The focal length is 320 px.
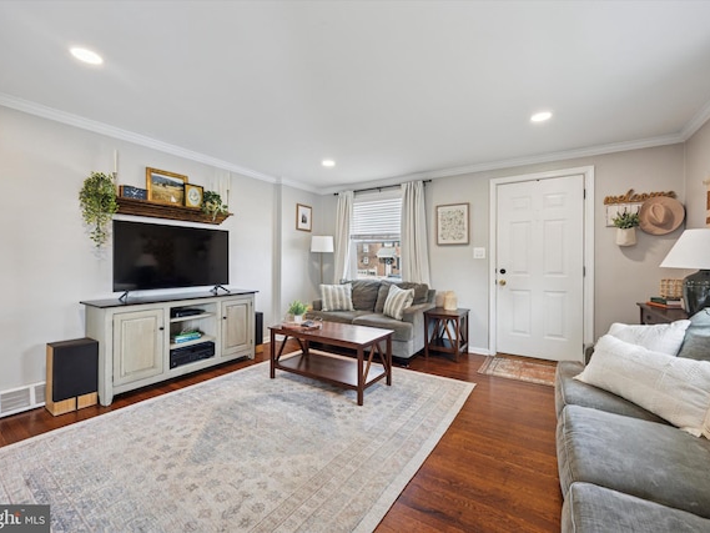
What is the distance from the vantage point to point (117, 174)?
312 centimetres

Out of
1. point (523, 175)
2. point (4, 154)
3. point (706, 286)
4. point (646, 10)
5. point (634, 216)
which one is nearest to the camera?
point (646, 10)

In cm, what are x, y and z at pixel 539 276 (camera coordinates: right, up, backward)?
(220, -12, -370)

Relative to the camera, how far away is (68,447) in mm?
2049

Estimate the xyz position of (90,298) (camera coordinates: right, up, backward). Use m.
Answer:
(-2.43, -0.30, -2.97)

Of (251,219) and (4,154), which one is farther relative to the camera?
(251,219)

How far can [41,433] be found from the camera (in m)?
2.23

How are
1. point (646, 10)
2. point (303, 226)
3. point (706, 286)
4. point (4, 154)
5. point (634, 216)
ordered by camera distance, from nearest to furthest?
1. point (646, 10)
2. point (706, 286)
3. point (4, 154)
4. point (634, 216)
5. point (303, 226)

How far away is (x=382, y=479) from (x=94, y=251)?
3132 millimetres

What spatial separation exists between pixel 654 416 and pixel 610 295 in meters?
2.35

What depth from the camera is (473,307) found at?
162 inches

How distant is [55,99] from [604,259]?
5.23 metres

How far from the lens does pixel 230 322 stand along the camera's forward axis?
365 centimetres

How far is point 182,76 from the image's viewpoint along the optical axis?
2182mm

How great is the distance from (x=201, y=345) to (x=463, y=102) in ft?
11.2

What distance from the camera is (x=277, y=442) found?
2.08m

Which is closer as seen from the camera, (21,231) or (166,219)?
(21,231)

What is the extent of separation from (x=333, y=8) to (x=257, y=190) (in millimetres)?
3227

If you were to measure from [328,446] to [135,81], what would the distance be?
2.81 meters

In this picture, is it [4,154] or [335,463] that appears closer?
[335,463]

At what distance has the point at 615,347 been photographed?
173cm

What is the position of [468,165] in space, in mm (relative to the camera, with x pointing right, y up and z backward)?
(1469, 1304, -4041)

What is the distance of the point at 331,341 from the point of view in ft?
9.31
